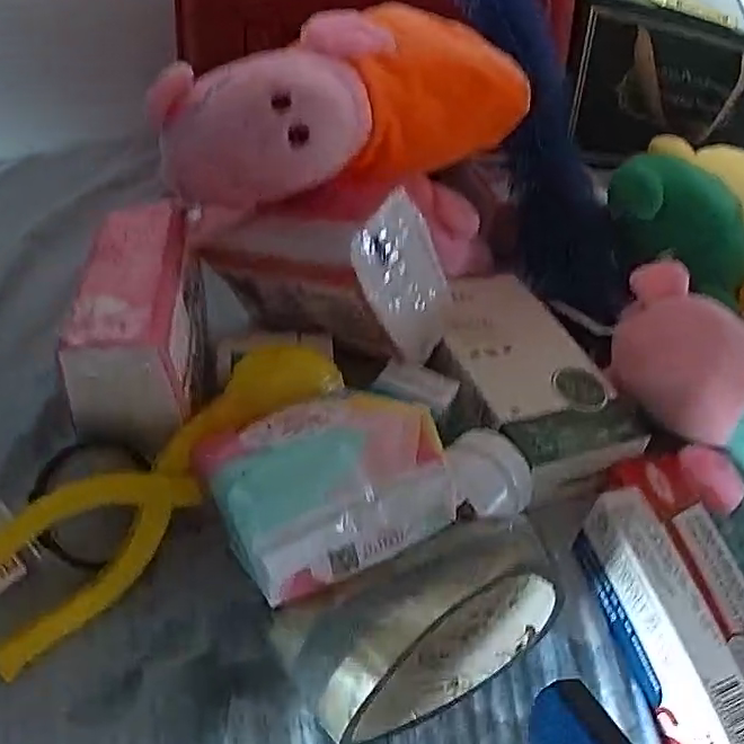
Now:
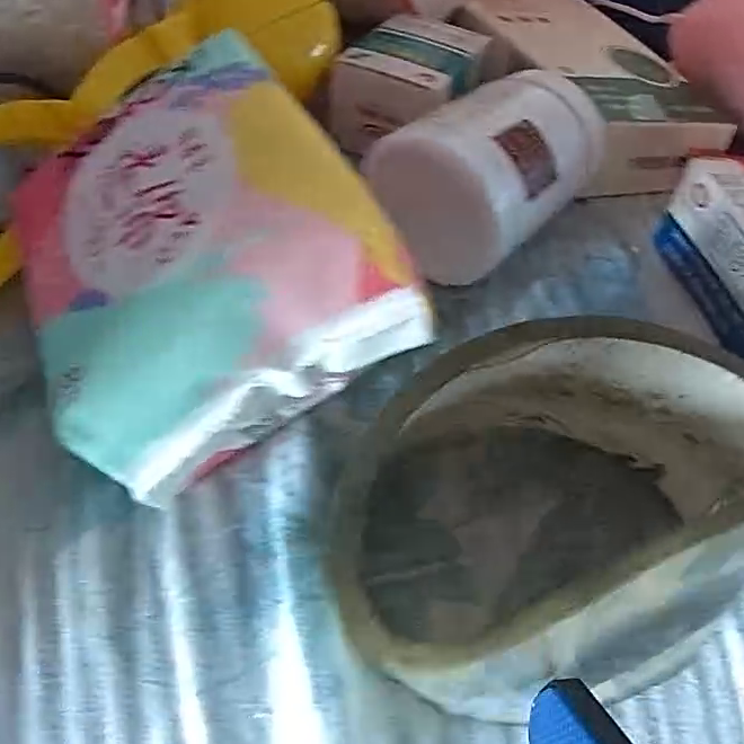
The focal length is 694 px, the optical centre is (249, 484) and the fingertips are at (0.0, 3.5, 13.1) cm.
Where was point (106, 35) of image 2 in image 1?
[177, 416]
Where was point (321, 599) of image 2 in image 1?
out of view
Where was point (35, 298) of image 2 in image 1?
[136, 614]
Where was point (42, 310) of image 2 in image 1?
[142, 623]
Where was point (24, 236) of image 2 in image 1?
[126, 571]
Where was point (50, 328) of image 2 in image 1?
[148, 636]
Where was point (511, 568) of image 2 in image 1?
out of view
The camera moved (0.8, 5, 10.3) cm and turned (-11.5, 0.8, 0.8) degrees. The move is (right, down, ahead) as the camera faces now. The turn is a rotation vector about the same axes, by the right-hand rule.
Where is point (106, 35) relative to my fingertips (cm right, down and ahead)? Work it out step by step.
Same point in image 1: (177, 416)
Lens distortion: too large to triangulate
Estimated depth ~ 17.5 cm
Right of the camera ~ -4.3 cm
Down from the camera ~ -13.6 cm
Offset = (right, down, depth) - fingertips = (-4.3, -13.6, 17.5) - (0.0, 3.5, 13.1) = (-4.3, -17.1, 4.4) cm
Would the fingertips close on that exact spot? no
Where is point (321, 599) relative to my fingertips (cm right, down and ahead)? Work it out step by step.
Same point in image 1: out of view, so can't triangulate
Estimated depth ~ 14.8 cm
Right of the camera = (x - centre x) * depth / focal length = (321 - 249) * 14.8 / 694 = 1.5 cm
Down from the camera = (y - centre y) * depth / focal length = (599 - 484) * 14.8 / 694 = 2.5 cm
Offset = (right, down, depth) - fingertips = (1.5, 2.5, 14.8) - (0.0, 3.5, 13.1) = (1.5, -1.0, 1.7) cm
Would the fingertips close on that exact spot? no
